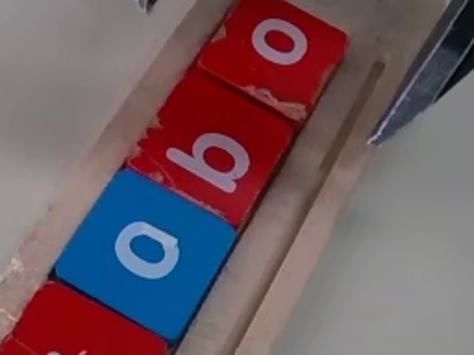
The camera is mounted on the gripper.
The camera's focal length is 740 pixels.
<question>If the photo were rotated a quarter turn clockwise, would the blue letter block located at (149, 254) end up nearer the top or bottom?</question>
<answer>top</answer>
<question>If the blue letter block located at (149, 254) were knocked straight sideways toward the farther of the photo's left and right edges, which edge would it head for, right or left?</question>
<answer>right</answer>
